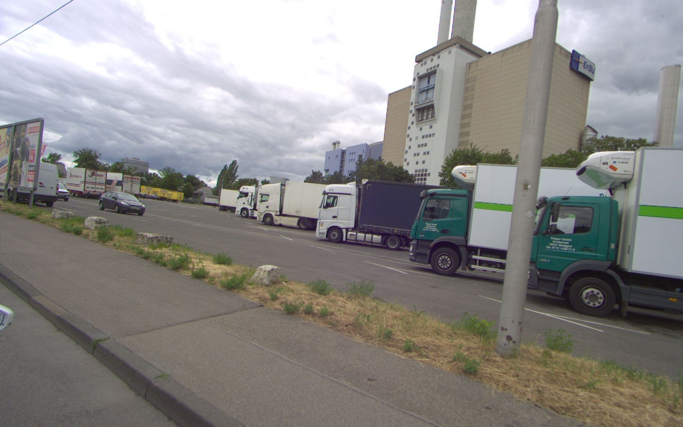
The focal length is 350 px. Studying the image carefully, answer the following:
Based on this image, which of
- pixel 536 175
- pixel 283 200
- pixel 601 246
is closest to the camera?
pixel 536 175

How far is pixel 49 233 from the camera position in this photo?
363 inches

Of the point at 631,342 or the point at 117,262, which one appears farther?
the point at 117,262

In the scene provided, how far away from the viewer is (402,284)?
9061mm

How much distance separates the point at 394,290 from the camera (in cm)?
810

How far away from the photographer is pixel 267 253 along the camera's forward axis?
12.0 meters

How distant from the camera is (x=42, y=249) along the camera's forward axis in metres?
7.23

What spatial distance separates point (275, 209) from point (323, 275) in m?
24.3

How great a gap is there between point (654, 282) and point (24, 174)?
21.5 m

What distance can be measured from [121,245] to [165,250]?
3.38 feet

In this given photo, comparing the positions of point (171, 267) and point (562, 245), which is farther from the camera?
point (562, 245)

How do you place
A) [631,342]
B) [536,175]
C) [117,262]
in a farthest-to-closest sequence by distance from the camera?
[117,262] > [631,342] > [536,175]

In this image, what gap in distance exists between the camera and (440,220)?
503 inches

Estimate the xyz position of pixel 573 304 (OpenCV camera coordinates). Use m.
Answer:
(5.30, 1.80, 8.06)

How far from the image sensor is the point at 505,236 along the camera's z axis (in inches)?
466

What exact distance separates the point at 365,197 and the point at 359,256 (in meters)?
6.52

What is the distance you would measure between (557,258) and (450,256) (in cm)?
452

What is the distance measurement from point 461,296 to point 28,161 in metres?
17.2

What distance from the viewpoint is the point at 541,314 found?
289 inches

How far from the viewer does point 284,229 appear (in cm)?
2987

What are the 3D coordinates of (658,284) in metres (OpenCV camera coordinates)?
(7.04, 1.33, 7.83)

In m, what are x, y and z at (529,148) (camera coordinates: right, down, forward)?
(1.99, -0.77, 3.76)

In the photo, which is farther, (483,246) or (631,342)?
(483,246)
